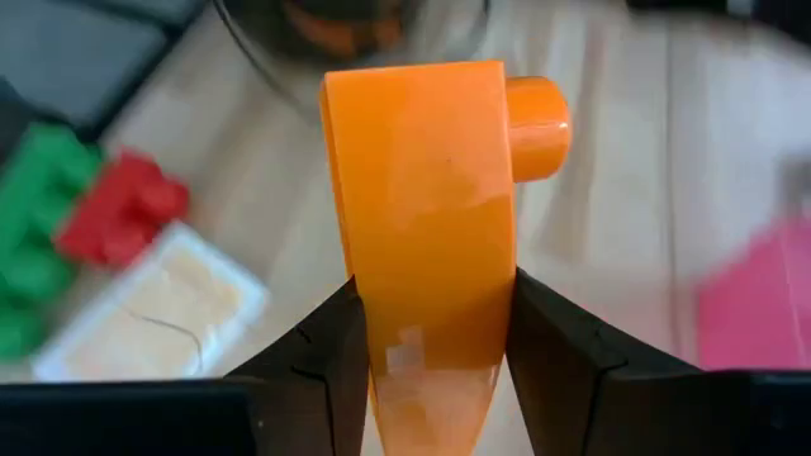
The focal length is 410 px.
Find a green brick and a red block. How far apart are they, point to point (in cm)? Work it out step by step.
Green brick: pixel (55, 166), depth ≈ 22.1 cm
Red block: pixel (136, 200), depth ≈ 21.9 cm
Offset across the image ≈ 5.0 cm
Depth offset = 22.1 - 21.9 = 0.2 cm
Straight-line distance = sqrt(offset across the image^2 + depth offset^2) = sqrt(5.0^2 + 0.2^2) = 5.0 cm
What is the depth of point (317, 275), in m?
0.23
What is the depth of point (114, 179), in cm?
21.8
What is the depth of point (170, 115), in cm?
27.7
